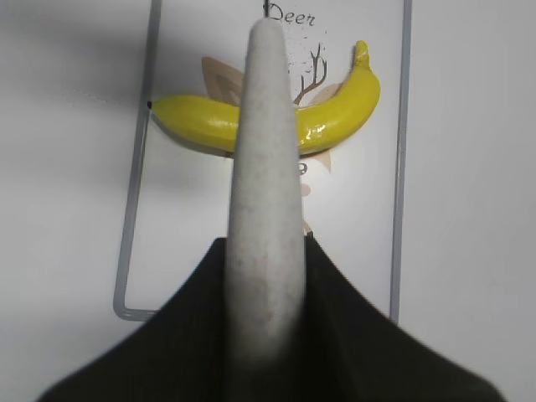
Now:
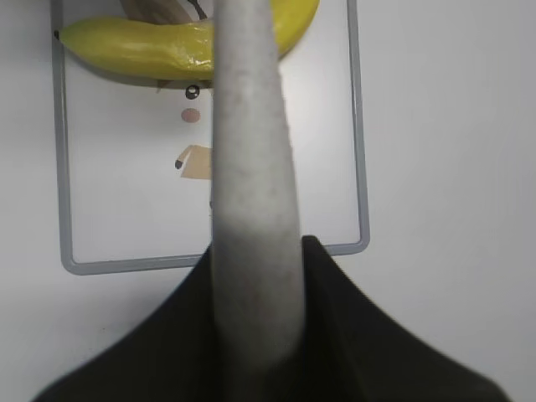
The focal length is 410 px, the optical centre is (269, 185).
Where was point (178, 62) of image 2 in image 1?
hidden
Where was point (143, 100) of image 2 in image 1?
[210, 168]
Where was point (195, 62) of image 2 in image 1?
hidden
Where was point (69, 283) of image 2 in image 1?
[115, 326]
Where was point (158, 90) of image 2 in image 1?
[224, 159]
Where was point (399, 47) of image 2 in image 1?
[440, 150]
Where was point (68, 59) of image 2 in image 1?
[152, 126]
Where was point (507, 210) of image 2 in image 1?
[525, 313]
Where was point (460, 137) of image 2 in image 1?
[488, 238]
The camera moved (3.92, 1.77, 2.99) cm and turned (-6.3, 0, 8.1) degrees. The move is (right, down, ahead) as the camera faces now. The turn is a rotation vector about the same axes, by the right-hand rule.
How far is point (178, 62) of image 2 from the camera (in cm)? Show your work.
In image 1: hidden, so can't triangulate
Estimated depth ≈ 27.4 cm
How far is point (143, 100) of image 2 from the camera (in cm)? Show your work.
In image 1: (210, 168)
Lens distortion: small
Without the rotation = (210, 168) rotated by (6.3, 0, -8.1) degrees = (204, 131)
Parallax in x = 204 − 143 = 61 px
Pixels from centre = 204 − 269 = -65 px
Depth = (focal length × move right − pixels from centre × move ahead) / parallax = (410 × 3.92 − (-65) × 2.99) / 61 = (1607.2 − (-194.35)) / 61 = 1801.55 / 61 = 29.5 cm
